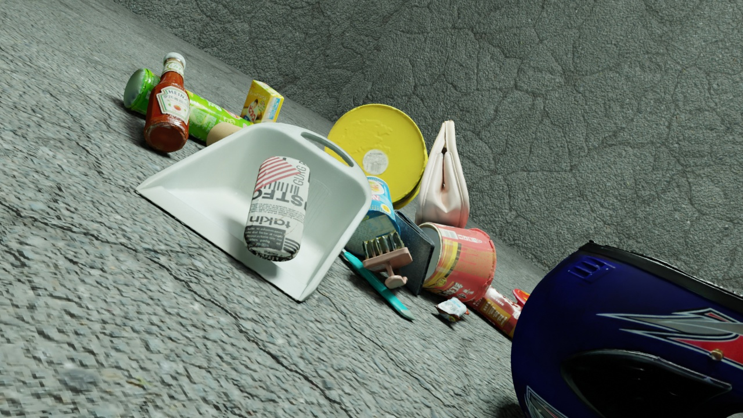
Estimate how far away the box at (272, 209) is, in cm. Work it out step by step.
Opposite edges: (287, 157), (268, 260)
Real size ≈ 11.9 cm
Size in the image = √((287 − 268)² + (260 − 157)²) = 105 px
Focal length ≈ 530 px
Depth = focal length × real size / size in the image = 530 × 11.9 / 105 = 60.1 cm
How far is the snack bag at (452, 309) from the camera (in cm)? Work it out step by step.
Opposite edges: (440, 315), (465, 305)
Real size ≈ 4.2 cm
Size in the image = √((465 − 440)² + (315 − 305)²) = 27 px
Depth = focal length × real size / size in the image = 530 × 4.2 / 27 = 82.4 cm
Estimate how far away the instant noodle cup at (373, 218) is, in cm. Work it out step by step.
Opposite edges: (383, 180), (359, 256)
Real size ≈ 13.1 cm
Size in the image = √((383 − 359)² + (256 − 180)²) = 80 px
Depth = focal length × real size / size in the image = 530 × 13.1 / 80 = 86.8 cm
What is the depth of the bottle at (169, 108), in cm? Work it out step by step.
Opposite edges: (172, 52), (164, 152)
Real size ≈ 15.0 cm
Size in the image = √((172 − 164)² + (152 − 52)²) = 100 px
Depth = focal length × real size / size in the image = 530 × 15.0 / 100 = 79.5 cm
